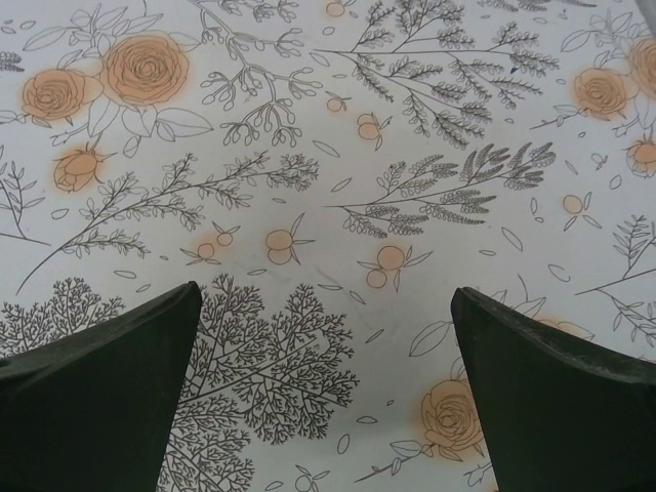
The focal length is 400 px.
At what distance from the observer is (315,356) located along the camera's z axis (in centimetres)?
16.0

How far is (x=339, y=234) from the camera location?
0.173 meters

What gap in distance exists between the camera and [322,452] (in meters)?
0.151

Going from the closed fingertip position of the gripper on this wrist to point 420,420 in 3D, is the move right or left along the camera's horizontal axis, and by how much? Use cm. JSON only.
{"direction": "right", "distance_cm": 3.7}

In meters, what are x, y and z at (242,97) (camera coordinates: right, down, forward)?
(-0.041, -0.068, 0.186)

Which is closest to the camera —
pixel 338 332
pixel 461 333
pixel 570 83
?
pixel 461 333

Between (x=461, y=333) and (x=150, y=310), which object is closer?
(x=150, y=310)

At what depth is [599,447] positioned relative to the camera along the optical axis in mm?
69

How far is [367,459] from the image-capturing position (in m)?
0.152

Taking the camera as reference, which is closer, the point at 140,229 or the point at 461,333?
the point at 461,333

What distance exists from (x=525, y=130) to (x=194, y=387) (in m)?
0.187

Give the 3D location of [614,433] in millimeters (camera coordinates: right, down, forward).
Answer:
(47, 31, 65)

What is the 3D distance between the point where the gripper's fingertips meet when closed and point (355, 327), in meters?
0.024

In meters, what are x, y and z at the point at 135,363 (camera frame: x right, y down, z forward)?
(-0.049, 0.030, 0.101)

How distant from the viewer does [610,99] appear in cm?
20.1

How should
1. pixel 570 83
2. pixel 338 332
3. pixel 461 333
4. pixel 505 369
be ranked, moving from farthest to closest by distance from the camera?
pixel 570 83, pixel 338 332, pixel 461 333, pixel 505 369

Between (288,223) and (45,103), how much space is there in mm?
123

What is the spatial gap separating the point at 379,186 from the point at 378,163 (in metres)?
0.011

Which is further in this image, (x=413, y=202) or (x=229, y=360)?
(x=413, y=202)

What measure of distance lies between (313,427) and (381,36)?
18.3 cm

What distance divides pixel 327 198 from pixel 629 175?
146 millimetres

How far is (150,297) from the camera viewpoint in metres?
0.161

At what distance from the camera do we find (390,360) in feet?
0.530

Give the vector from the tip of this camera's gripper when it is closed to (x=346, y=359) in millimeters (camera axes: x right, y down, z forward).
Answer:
(8, 27, 11)

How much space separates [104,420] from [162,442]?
0.036m

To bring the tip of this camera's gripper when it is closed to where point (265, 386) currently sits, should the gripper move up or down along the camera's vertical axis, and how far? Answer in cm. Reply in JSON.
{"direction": "down", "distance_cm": 3.6}

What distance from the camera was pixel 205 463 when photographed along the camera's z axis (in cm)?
14.8
